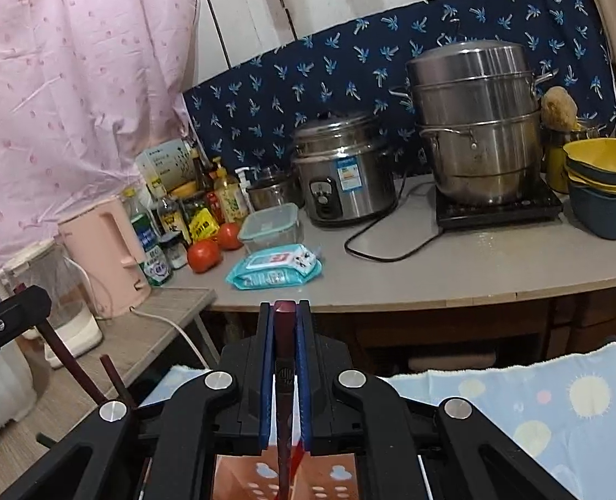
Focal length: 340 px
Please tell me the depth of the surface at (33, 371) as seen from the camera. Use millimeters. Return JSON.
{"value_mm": 501}

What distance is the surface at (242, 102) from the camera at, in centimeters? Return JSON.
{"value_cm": 108.3}

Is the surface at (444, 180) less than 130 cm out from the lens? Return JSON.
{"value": true}

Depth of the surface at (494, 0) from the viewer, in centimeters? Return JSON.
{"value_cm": 65.3}

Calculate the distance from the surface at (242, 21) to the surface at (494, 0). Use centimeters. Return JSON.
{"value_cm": 86.6}

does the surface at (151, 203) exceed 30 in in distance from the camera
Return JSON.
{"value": true}

